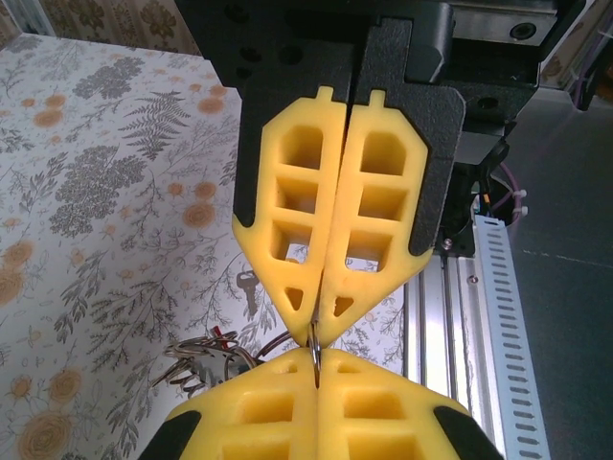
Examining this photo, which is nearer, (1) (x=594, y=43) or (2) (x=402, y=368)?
(2) (x=402, y=368)

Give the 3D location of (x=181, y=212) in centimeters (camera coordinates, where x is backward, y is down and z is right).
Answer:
(-46.5, -2.3, -16.0)

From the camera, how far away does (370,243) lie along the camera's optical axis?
0.099 metres

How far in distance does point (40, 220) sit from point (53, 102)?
24.0cm

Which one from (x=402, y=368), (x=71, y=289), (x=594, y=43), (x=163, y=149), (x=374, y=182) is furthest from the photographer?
(x=594, y=43)

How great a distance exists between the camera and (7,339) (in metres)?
0.364

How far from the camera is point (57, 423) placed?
1.066 feet

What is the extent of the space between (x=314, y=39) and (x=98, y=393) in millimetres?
373

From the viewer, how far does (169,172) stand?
0.502 m

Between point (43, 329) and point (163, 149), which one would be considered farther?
point (163, 149)

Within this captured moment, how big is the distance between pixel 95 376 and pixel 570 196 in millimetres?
619

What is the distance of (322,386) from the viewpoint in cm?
7.2

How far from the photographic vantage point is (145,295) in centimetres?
39.9

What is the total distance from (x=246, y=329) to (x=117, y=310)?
0.452 feet

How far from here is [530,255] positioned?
0.456 metres

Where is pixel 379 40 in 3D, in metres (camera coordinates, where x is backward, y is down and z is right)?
(-0.088, -0.045, 0.017)

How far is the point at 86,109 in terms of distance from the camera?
56.9cm

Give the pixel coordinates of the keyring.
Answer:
(315,348)
